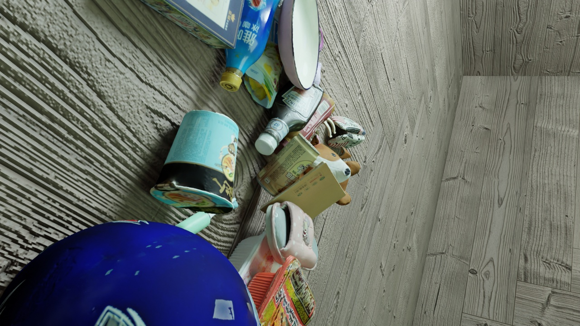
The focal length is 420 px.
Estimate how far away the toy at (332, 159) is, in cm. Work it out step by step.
Edges: (300, 176), (351, 200)
Actual size ≈ 12.6 cm
Apparent size = √((351 − 300)² + (200 − 176)²) = 56 px
Depth = focal length × actual size ÷ apparent size = 420 × 12.6 ÷ 56 = 94.5 cm
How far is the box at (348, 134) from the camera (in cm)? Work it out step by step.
Edges: (329, 138), (364, 138)
Actual size ≈ 9.4 cm
Apparent size = 364 − 329 = 35 px
Depth = focal length × actual size ÷ apparent size = 420 × 9.4 ÷ 35 = 112.8 cm
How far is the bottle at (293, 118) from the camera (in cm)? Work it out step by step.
Edges: (320, 87), (259, 153)
Actual size ≈ 16.8 cm
Apparent size = √((320 − 259)² + (153 − 87)²) = 90 px
Depth = focal length × actual size ÷ apparent size = 420 × 16.8 ÷ 90 = 78.4 cm
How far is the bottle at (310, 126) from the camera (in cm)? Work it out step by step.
Edges: (329, 95), (275, 153)
Actual size ≈ 16.1 cm
Apparent size = √((329 − 275)² + (153 − 95)²) = 79 px
Depth = focal length × actual size ÷ apparent size = 420 × 16.1 ÷ 79 = 85.6 cm
